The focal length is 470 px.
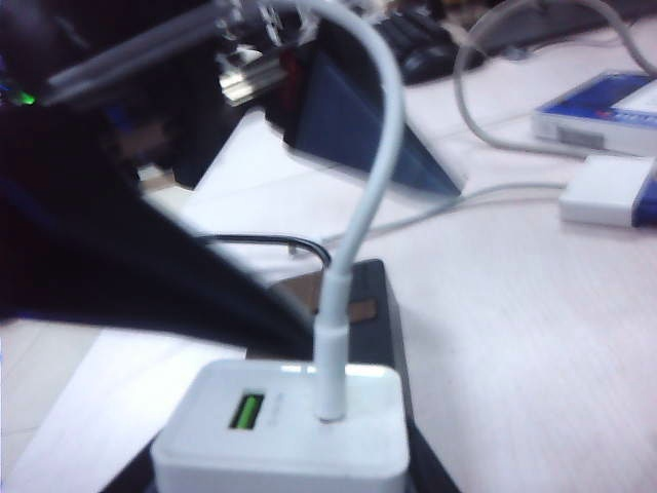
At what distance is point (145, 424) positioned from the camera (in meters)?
0.247

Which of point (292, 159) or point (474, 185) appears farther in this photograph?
point (292, 159)

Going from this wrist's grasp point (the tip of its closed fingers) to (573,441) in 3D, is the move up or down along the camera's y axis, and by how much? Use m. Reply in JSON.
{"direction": "down", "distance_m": 0.036}

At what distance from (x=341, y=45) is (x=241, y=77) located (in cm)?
3.8

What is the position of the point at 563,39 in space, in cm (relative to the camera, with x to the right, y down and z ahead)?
(29.1, -26.1, 59.7)

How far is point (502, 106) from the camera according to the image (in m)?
0.474

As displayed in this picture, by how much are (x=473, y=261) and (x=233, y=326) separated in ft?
0.706

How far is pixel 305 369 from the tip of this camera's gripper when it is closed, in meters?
0.012

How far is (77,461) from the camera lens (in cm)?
24.0

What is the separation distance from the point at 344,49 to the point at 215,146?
0.174ft

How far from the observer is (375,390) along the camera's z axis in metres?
0.094

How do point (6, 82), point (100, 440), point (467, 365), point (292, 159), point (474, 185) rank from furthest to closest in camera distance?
point (292, 159)
point (474, 185)
point (100, 440)
point (467, 365)
point (6, 82)

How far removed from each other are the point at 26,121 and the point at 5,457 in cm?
161.4

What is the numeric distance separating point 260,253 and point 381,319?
176mm

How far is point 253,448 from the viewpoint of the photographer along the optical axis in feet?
0.266

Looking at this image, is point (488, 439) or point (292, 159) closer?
point (488, 439)

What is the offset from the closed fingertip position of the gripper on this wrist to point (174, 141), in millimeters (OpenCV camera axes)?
(-40, -69, 48)

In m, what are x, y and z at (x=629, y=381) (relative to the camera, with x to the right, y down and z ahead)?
(0.118, 0.055, 0.188)

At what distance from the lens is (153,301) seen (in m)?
0.092

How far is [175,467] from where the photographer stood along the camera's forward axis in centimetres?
7.8

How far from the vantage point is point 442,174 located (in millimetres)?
138

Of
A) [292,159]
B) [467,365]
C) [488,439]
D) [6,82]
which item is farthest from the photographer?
[292,159]

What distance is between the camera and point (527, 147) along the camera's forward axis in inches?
14.76

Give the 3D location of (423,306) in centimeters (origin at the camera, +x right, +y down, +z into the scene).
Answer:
(5.0, 3.4, 26.1)

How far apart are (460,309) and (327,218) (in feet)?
0.529

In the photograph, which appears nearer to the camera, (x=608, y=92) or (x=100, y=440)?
(x=100, y=440)

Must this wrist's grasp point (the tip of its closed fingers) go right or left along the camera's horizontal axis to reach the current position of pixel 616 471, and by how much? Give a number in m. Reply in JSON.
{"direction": "right", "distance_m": 0.106}
